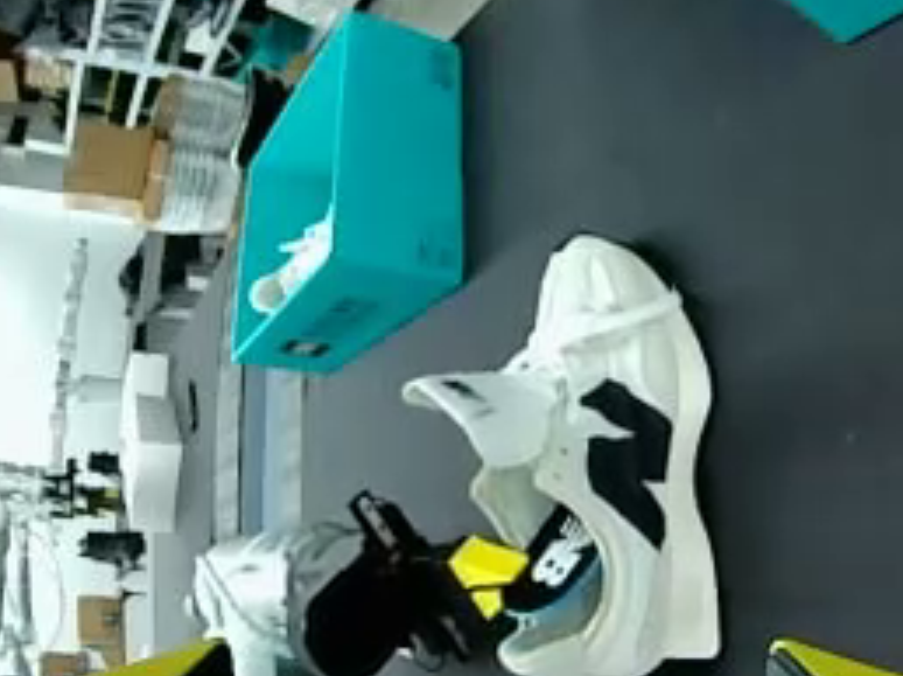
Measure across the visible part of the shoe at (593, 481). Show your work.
True size: about 21.3 cm
Opposite edges: (536, 328), (661, 663)
Size in the image = sqrt((661 - 536)^2 + (663 - 328)^2) = 358 px
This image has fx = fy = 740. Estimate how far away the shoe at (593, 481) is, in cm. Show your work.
Distance = focal length * true size / size in the image = 740 * 21.3 / 358 = 44.0 cm
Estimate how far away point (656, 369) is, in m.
0.43
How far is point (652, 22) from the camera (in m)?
0.51
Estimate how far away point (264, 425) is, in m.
1.33
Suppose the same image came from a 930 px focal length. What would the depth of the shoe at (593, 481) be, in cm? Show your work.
Distance = focal length * true size / size in the image = 930 * 21.3 / 358 = 55.3 cm
